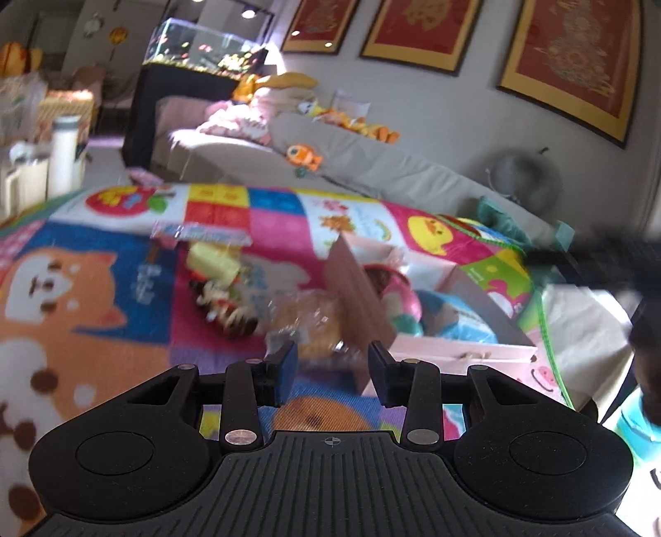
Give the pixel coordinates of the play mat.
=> [124, 289]
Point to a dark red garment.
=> The camera can't see the dark red garment from here.
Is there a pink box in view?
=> yep
